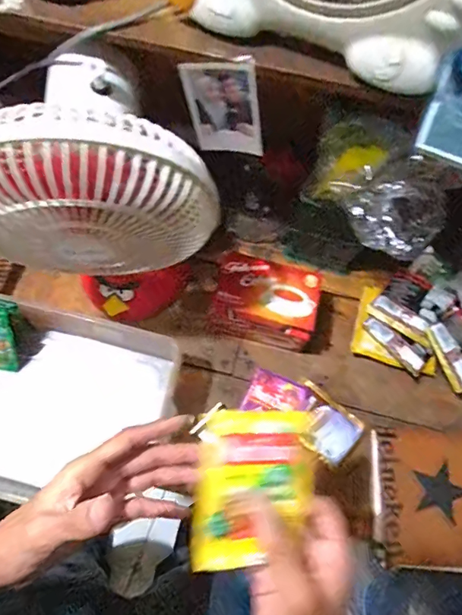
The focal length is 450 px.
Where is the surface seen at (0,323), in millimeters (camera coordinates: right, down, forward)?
(-253, 17, 498)

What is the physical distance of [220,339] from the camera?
0.578m

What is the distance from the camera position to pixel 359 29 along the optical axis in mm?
306

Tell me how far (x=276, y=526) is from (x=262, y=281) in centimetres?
29.3

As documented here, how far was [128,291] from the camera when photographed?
1.831 ft

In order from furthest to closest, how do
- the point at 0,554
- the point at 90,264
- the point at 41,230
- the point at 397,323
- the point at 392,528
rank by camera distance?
the point at 397,323 → the point at 392,528 → the point at 90,264 → the point at 41,230 → the point at 0,554

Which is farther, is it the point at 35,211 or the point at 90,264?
the point at 90,264

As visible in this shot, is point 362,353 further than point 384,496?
Yes

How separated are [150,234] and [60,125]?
0.104 metres

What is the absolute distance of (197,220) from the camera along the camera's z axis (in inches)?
14.21

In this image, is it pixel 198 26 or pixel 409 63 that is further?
pixel 198 26

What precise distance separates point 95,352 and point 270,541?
334 mm

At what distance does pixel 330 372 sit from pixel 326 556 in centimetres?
29.9

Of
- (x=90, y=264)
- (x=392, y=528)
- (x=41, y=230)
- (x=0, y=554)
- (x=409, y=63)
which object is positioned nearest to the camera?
(x=0, y=554)

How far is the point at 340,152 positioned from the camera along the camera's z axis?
414 millimetres

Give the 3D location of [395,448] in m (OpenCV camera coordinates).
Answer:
(0.189, 0.162, 0.519)

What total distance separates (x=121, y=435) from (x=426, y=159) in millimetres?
325

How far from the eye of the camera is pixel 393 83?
0.319 meters

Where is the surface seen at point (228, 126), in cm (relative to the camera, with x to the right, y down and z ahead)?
(-0.2, -16.1, 40.2)

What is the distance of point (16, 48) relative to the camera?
41.1 centimetres

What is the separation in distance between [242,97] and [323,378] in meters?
0.354

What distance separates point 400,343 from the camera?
1.824 ft

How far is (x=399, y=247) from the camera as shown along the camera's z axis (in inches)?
16.32
